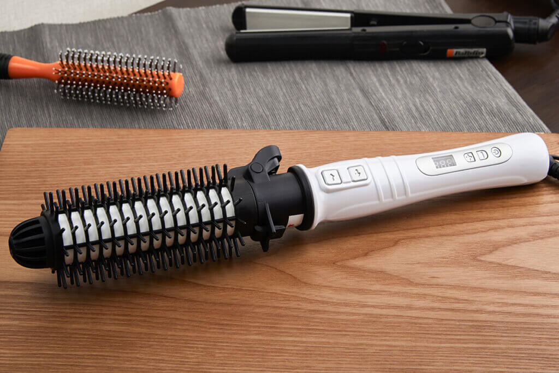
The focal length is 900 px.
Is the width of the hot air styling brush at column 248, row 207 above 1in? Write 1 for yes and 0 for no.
1
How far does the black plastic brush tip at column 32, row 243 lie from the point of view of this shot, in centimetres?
52.8cm
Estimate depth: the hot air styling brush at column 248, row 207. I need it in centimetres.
55.8cm
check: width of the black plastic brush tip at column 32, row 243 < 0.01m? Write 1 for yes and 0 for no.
0
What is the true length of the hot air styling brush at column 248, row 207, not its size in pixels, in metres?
0.343m
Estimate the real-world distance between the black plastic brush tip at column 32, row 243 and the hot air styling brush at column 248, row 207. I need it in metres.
0.131m
